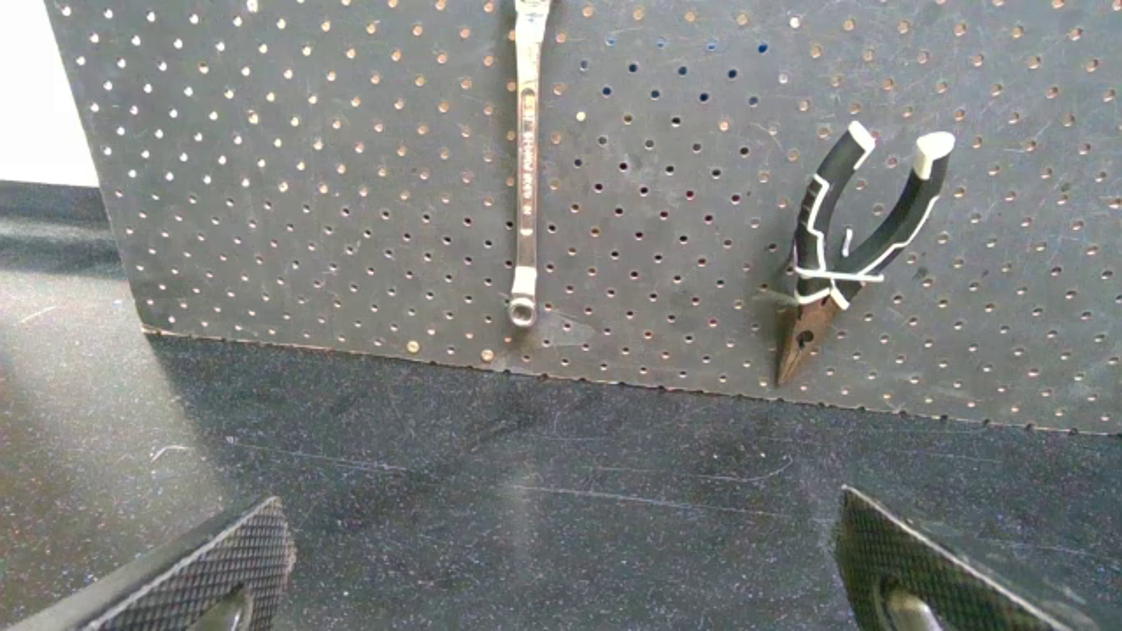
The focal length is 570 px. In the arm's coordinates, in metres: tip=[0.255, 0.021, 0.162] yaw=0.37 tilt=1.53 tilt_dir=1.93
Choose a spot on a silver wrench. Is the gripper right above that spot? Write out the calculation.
Silver wrench: pixel (525, 167)
Spot straight below the gripper: below the image
Offset right in the image ≈ -0.029 m
Offset up in the image ≈ 0.254 m
Image right, in the arm's axes = (cos(yaw), sin(yaw)) = (cos(0.37), sin(0.37)) = (0.932, 0.362)
Image up, in the arm's axes = (-sin(yaw), cos(yaw)) = (-0.362, 0.932)
Move = offset right × image right + offset up × image up = -0.029 × (0.932, 0.362) + 0.254 × (-0.362, 0.932) = (-0.119, 0.226) m
Goal = tip + move = (0.255, 0.021) + (-0.119, 0.226) = (0.136, 0.247) m
Distance to move = √((-0.119)² + 0.226²) = 0.255 m
Lined up (within 0.02 m)? 0.255 ≥ 0.02, so no
